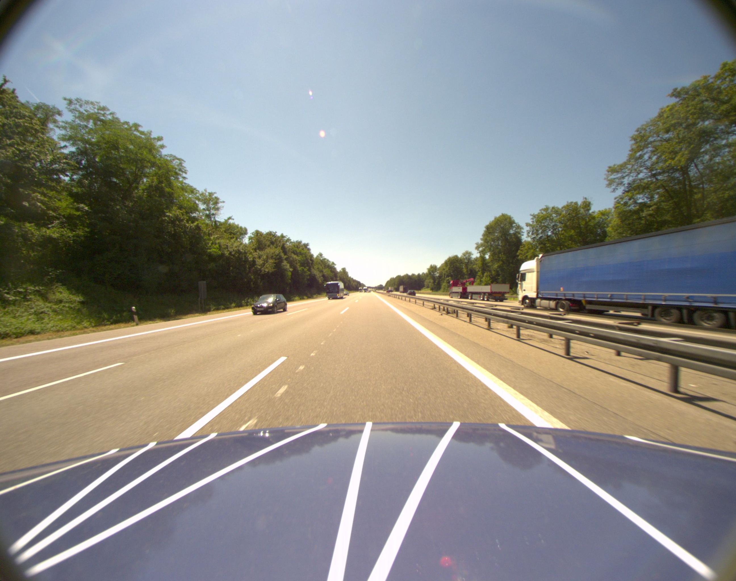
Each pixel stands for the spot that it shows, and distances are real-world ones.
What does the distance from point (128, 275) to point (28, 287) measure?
5.48m

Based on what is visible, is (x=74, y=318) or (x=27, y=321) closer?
(x=27, y=321)

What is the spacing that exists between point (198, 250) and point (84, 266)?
897 centimetres

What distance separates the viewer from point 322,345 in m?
7.82

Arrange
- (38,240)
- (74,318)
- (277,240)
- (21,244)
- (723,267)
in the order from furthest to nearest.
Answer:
(277,240), (38,240), (21,244), (74,318), (723,267)

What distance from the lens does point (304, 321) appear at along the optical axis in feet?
47.7

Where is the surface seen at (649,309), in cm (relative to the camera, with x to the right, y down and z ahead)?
(1283, 74, 1184)

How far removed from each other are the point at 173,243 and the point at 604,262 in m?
30.8

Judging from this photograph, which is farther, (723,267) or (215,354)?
(723,267)

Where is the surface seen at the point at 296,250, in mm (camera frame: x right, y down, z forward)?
(-18937, -11204, 67313)

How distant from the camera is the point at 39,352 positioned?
8426 millimetres

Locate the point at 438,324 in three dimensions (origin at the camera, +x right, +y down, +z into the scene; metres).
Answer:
(3.16, 1.41, 11.82)

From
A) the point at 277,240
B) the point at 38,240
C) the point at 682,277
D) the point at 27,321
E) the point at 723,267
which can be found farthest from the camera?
the point at 277,240

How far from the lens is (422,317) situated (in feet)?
47.4

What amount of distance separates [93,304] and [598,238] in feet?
257

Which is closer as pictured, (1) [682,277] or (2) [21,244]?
(1) [682,277]

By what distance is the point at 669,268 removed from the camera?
10.6 metres

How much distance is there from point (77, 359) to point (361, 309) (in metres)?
15.8

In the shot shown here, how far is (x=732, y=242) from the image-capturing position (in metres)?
8.82

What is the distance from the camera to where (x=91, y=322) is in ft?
45.7

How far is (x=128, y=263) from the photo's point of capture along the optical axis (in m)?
19.4

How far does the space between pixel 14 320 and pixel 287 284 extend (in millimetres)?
43337

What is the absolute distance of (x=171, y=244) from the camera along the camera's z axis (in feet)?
73.6
